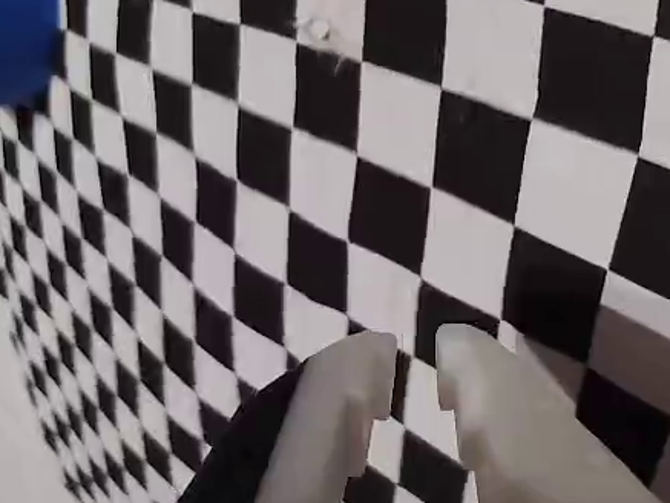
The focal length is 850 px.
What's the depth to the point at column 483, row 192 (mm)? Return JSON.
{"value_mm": 150}
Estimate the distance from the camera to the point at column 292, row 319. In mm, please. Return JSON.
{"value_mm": 208}
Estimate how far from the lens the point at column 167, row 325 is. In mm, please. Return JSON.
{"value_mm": 263}
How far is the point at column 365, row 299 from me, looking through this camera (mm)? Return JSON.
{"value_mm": 184}
